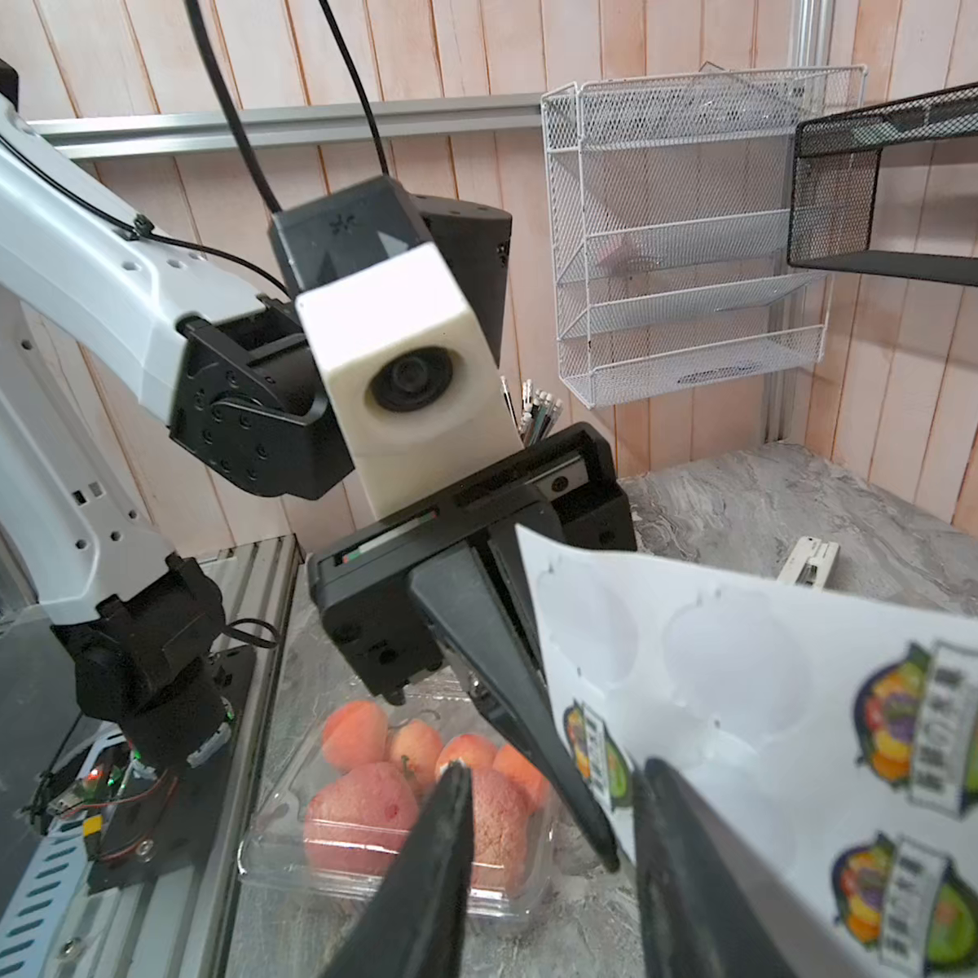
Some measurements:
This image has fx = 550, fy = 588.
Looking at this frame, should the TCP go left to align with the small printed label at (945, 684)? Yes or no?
no
